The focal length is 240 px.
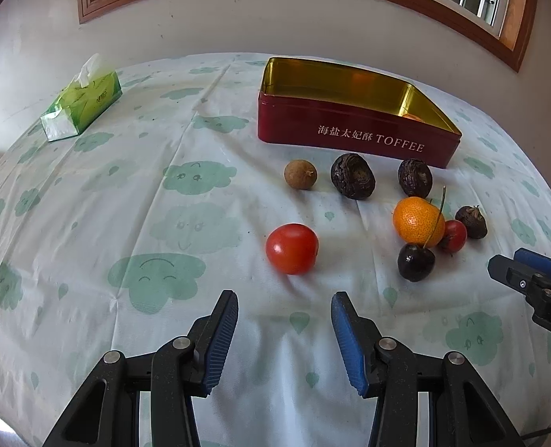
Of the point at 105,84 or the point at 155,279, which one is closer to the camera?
the point at 155,279

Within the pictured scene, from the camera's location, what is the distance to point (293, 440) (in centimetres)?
8.7

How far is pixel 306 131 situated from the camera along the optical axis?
224 mm

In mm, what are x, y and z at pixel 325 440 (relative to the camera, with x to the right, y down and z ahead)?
(25, 112, 86)

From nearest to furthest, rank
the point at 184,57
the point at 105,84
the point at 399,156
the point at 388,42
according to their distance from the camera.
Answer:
the point at 399,156 → the point at 105,84 → the point at 184,57 → the point at 388,42

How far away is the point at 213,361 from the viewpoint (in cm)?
7.4

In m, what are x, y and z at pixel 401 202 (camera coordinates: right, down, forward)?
(0.092, -0.016, 0.162)

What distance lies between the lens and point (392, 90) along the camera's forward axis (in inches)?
12.87

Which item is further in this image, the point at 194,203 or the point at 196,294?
the point at 194,203

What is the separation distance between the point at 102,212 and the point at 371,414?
0.805 ft

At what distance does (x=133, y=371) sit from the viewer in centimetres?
6.1

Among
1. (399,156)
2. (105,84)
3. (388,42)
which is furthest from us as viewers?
(388,42)

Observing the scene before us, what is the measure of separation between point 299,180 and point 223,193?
6.1cm

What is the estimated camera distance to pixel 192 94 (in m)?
0.31

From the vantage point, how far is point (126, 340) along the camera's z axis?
113 mm

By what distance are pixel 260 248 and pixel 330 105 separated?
145mm

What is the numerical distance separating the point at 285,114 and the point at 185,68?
0.36 metres

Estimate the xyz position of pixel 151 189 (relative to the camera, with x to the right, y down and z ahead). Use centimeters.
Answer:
(-10.7, -3.0, 18.9)

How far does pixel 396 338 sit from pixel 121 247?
0.646 ft

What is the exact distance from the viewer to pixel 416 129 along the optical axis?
20.8cm

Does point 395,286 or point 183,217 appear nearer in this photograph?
point 395,286

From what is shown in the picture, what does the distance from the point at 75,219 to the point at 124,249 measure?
0.251ft

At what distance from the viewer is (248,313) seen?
0.13 m
